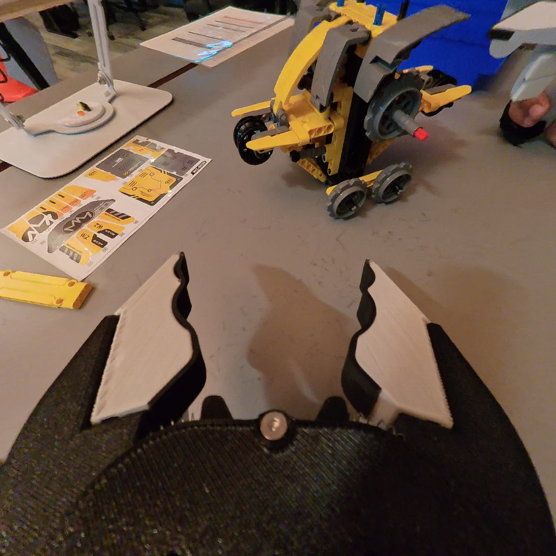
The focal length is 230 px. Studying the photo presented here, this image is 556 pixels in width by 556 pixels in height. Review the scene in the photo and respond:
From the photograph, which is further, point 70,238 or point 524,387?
point 70,238

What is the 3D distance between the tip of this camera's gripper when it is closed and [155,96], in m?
0.391

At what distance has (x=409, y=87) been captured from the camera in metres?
0.146

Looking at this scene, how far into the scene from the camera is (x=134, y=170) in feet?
0.923

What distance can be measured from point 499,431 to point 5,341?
291mm

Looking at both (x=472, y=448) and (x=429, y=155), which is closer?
(x=472, y=448)

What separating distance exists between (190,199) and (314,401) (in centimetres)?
22.6

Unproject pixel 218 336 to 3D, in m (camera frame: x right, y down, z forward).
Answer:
(-0.045, 0.044, 0.176)

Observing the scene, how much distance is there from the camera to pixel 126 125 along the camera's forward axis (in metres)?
0.326

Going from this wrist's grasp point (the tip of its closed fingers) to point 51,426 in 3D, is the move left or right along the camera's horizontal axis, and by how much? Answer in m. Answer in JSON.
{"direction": "left", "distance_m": 0.054}

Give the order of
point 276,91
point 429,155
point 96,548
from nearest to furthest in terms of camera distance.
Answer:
point 96,548 < point 276,91 < point 429,155

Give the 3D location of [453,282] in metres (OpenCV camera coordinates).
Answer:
(0.143, 0.004, 0.190)

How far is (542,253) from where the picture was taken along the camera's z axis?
0.652ft

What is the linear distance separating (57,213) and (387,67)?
1.062 feet

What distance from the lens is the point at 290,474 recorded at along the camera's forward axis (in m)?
0.045

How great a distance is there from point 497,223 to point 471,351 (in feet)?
0.442

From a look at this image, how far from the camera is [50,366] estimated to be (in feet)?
0.556

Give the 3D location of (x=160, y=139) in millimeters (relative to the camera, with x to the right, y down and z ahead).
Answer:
(-157, -185, 312)

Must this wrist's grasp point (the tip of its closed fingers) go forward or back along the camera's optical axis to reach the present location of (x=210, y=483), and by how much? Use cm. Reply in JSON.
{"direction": "back", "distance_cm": 10.9}

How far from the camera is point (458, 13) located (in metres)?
0.122

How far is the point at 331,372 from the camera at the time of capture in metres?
0.160

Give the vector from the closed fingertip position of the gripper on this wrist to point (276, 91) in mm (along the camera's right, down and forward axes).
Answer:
(-1, -129, 27)

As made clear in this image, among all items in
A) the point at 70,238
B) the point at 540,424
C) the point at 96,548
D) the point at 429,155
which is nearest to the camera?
the point at 96,548

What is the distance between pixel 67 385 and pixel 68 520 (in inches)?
1.35

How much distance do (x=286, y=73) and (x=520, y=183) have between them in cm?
26.0

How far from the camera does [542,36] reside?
165 mm
